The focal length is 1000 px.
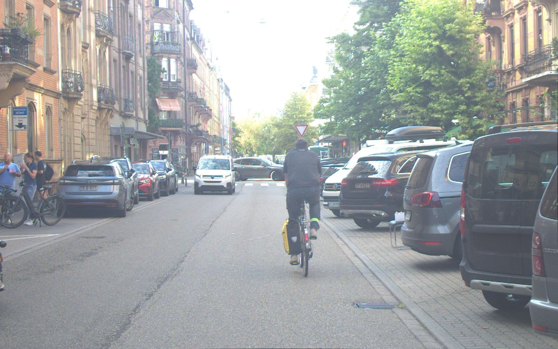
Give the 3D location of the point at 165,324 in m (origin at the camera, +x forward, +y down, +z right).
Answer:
(9.42, 1.44, -1.05)

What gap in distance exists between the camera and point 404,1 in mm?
56489

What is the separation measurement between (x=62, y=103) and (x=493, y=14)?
2219 cm

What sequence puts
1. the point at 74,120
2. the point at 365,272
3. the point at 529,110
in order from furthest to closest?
the point at 529,110
the point at 74,120
the point at 365,272

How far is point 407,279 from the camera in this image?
511 inches

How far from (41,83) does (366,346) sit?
28.2m

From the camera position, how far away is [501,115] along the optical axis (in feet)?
172

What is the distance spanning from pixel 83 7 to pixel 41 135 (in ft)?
24.4

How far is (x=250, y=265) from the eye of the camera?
14639mm

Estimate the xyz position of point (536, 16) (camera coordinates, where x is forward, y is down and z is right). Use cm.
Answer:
(4439, -684, 1155)

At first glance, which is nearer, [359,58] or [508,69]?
[508,69]

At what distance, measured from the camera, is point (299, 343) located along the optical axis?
333 inches

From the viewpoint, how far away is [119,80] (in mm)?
53156

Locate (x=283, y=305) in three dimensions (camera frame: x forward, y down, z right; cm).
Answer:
(1065, 143, 6)

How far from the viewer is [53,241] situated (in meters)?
18.5

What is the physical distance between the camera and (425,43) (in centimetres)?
4253

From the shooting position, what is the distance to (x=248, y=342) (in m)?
8.35

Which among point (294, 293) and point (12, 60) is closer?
point (294, 293)

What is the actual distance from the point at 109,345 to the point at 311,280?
4891 mm

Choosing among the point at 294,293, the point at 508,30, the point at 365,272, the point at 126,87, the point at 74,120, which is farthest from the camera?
the point at 126,87

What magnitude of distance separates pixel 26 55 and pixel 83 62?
13545 millimetres

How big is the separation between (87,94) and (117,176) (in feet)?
53.3
